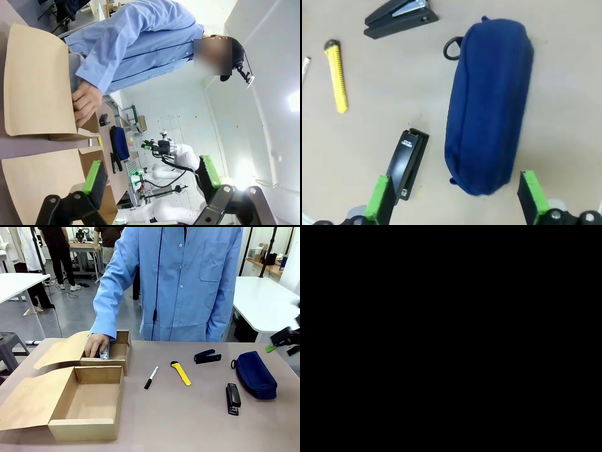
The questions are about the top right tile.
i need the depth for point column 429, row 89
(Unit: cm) 34.3 cm
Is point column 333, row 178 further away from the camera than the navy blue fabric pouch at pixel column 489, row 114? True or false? true
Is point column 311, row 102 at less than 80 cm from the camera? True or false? true
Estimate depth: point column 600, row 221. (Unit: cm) 8.0 cm
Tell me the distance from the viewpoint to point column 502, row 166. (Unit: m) 0.250 m
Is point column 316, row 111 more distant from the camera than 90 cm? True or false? false
